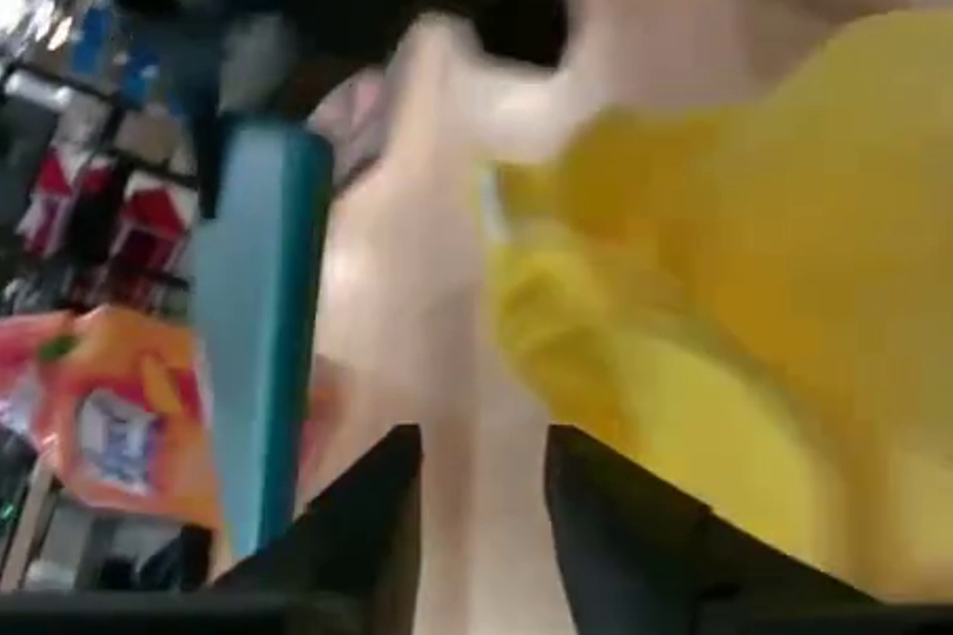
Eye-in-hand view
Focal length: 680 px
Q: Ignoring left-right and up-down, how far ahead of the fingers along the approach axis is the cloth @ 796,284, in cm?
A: 7.1 centimetres
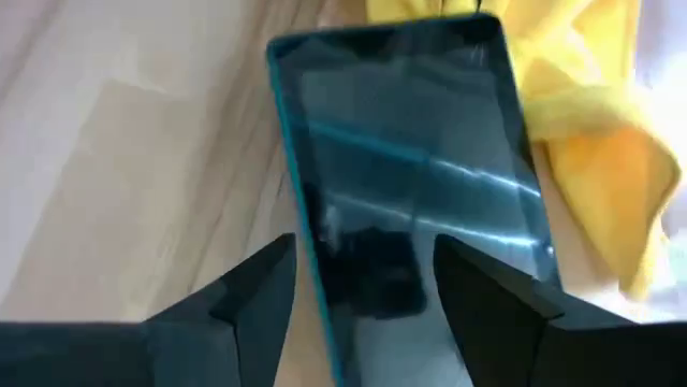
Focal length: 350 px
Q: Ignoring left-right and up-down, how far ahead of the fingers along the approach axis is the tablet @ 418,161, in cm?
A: 2.7 centimetres
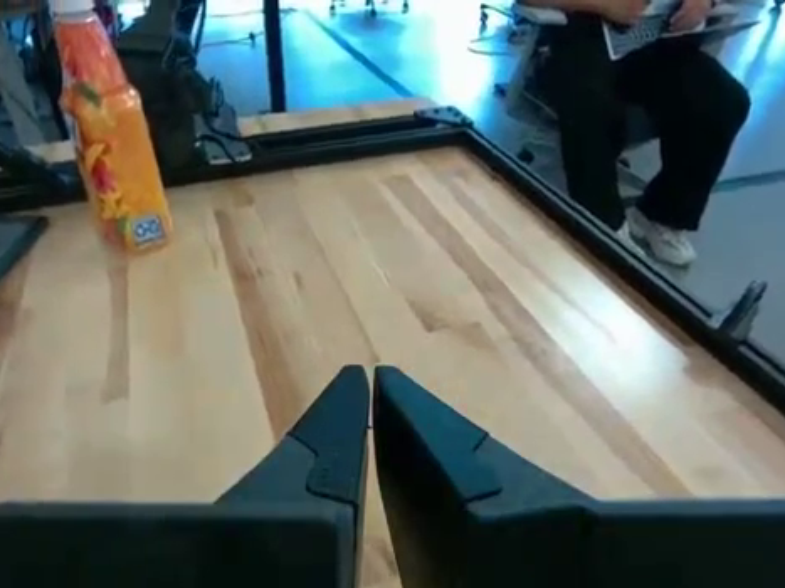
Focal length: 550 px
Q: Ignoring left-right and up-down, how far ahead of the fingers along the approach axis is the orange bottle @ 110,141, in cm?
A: 39.9 centimetres
